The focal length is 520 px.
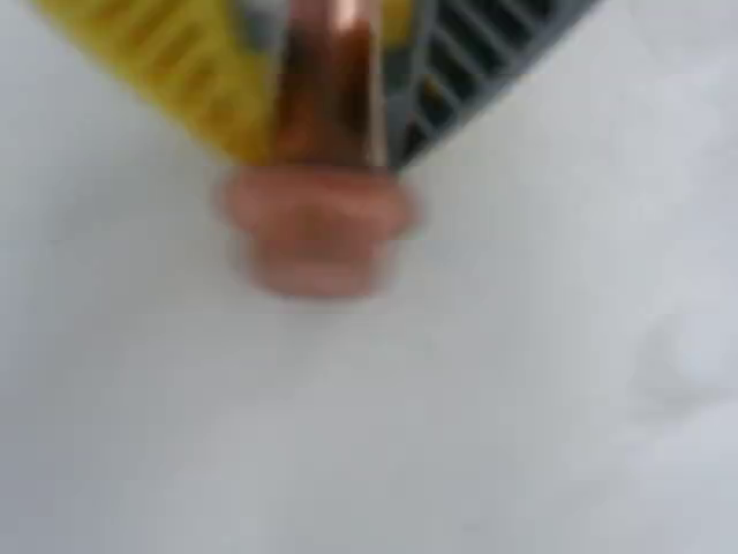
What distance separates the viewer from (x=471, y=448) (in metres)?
0.139

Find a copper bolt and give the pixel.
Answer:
[315,238]

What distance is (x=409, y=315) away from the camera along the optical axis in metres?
0.134

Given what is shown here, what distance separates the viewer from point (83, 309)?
13.7cm

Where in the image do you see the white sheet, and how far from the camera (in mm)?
[543,416], 137 mm

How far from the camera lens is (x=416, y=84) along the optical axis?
0.296 feet

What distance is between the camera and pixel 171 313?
0.136 m

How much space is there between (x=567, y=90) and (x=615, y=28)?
0.055 ft

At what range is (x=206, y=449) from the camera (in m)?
0.142

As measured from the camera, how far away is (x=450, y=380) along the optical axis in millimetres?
136

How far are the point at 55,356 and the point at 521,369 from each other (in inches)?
4.81

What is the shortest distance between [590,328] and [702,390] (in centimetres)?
3.3

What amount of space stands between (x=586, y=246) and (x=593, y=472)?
0.060 meters

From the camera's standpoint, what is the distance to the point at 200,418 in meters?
0.141

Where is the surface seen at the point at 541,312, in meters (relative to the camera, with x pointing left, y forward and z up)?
(-0.047, 0.133, -0.011)

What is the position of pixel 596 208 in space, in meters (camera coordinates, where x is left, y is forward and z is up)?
(-0.058, 0.128, 0.015)
